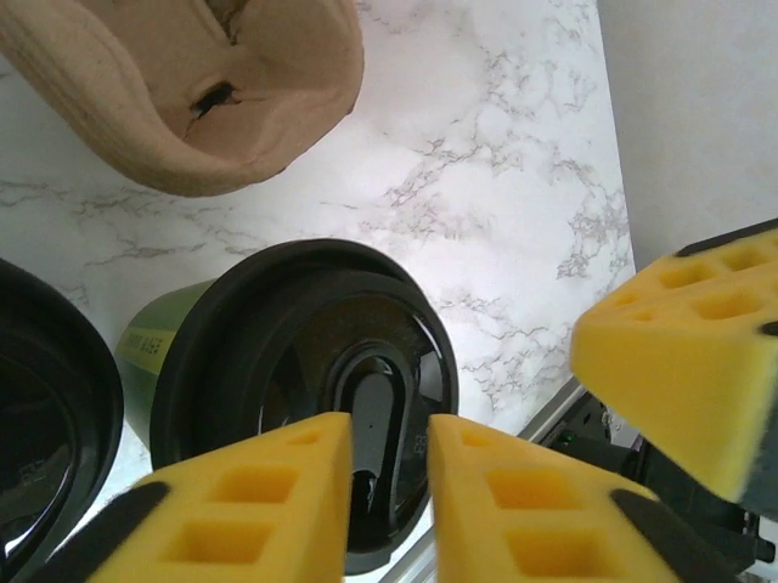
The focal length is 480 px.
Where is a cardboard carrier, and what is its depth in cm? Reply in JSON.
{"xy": [198, 96], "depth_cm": 18.1}
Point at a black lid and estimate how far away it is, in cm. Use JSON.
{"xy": [61, 389], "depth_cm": 10.3}
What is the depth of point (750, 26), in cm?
47.2
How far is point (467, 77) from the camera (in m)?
0.343
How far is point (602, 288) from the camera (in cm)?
49.9
